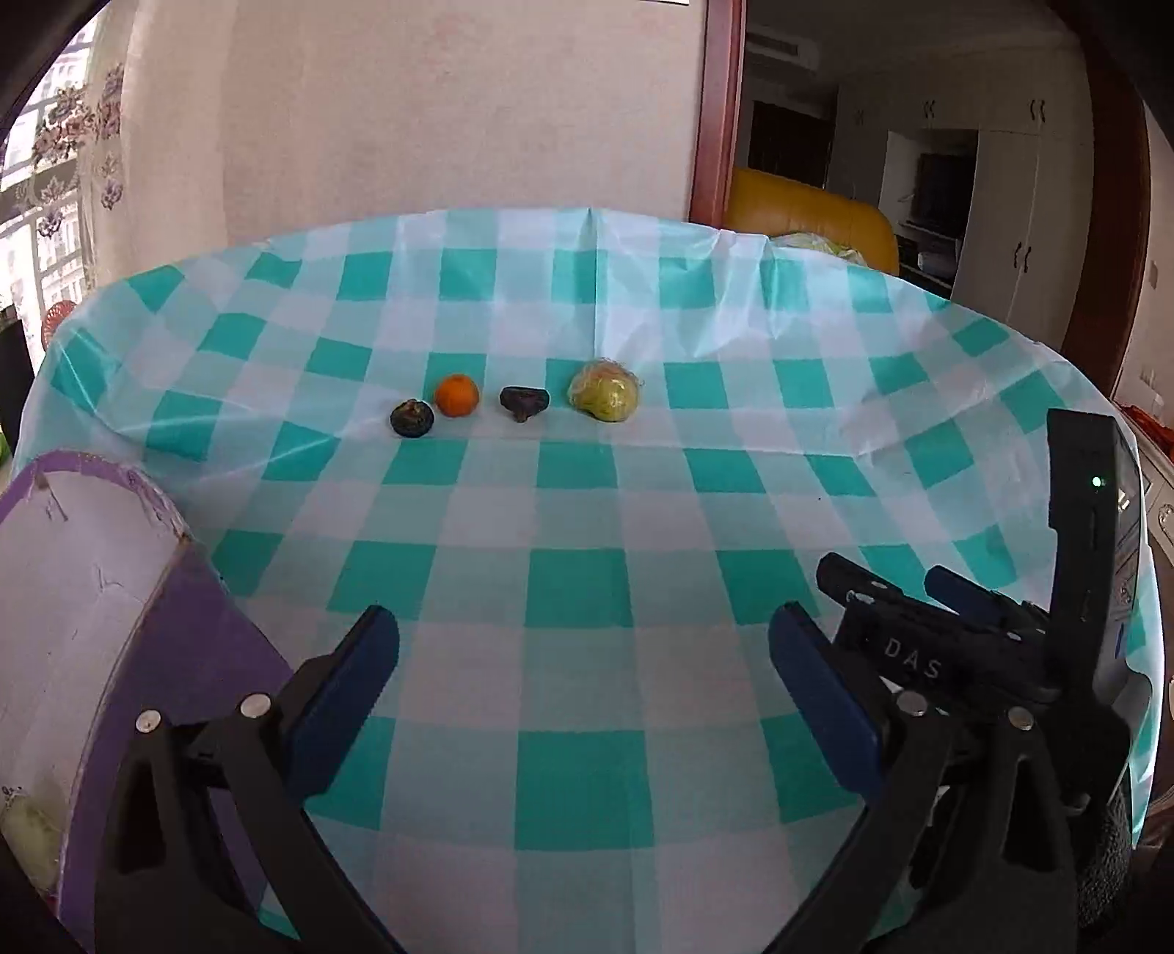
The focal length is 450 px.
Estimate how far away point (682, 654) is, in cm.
21.8
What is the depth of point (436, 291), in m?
0.413
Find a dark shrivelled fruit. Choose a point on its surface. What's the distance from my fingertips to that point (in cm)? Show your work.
Where the fingertips would meet: at (584, 601), depth ≈ 13.1 cm
Dark shrivelled fruit: at (523, 402), depth ≈ 37.2 cm
Ahead = object depth - fingertip depth = 37.2 - 13.1 = 24.1 cm
Right of the fingertips ≈ -5.2 cm
Down from the fingertips ≈ -10.2 cm
Distance = √(ahead² + right² + down²) = √(24.1² + (-5.2)² + (-10.2)²) = 26.7 cm
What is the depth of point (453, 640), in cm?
21.6
